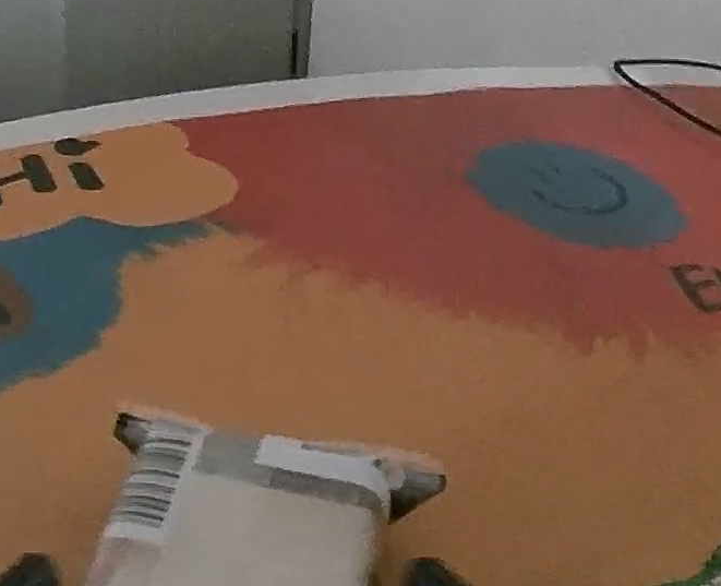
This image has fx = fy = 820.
Input: how far away is the point at 310,264 from the camera in this shot
Use centimetres. A rough figure will do. Leave out the unit.
Output: 27
Input: How far does the point at 276,523 lie from the point of view of this shot in centimetres? A rough figure will do. Leave out the unit.
Output: 14
Input: Range to the point at 280,99 in centimetres? A rough figure will do. Leave out the unit.
Output: 38
Input: Give the depth of the point at 94,46 relative to the camera. Use centimetres. A rough figure will do. Leave out the unit.
Output: 172
